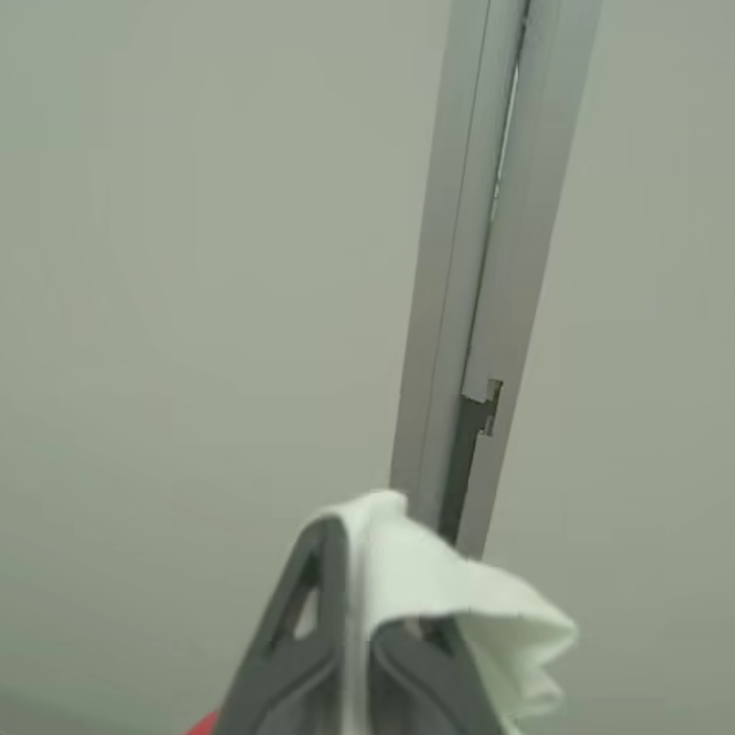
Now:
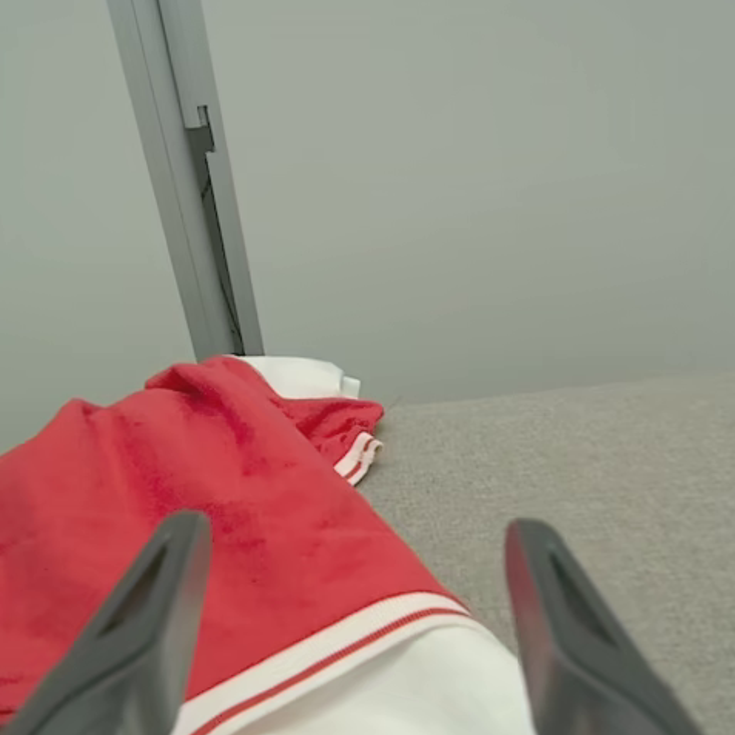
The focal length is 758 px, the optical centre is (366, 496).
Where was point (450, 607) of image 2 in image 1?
out of view
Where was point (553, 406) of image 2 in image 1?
out of view
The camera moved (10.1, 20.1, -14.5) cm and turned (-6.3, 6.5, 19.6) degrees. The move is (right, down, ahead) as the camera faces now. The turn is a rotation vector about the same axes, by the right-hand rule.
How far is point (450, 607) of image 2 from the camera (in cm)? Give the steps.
Match in image 1: out of view, so can't triangulate
Depth: about 21.3 cm
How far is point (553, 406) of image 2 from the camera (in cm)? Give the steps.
Match in image 1: out of view, so can't triangulate
Depth: about 40.3 cm
